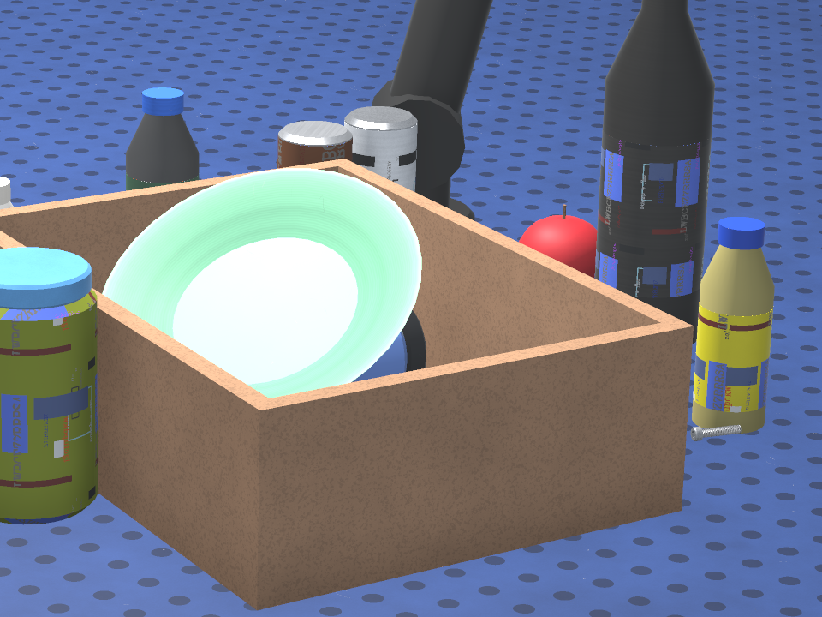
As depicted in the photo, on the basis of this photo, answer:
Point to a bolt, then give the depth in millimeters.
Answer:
[713,432], 1960 millimeters

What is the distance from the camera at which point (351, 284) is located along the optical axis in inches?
75.97

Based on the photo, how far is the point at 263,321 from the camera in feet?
6.320

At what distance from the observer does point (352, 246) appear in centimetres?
194.7

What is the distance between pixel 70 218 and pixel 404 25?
105.6cm

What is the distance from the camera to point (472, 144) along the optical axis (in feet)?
8.555

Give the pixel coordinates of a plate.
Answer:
(277, 277)

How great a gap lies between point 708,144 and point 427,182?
0.255m

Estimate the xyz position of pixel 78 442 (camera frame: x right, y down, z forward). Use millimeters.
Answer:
(-197, 80, 1789)

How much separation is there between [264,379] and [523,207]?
1.922ft

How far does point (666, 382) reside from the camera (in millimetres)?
1810

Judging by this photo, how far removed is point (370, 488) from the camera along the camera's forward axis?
1710 mm

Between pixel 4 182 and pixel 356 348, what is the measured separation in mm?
333

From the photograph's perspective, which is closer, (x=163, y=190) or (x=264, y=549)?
(x=264, y=549)

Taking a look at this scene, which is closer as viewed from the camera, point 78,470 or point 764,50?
point 78,470

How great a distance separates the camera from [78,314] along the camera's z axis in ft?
5.786

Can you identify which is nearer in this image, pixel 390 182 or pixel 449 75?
pixel 390 182

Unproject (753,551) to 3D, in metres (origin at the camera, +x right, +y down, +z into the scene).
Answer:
(0.204, 0.144, 1.792)

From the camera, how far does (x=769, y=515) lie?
1845 mm
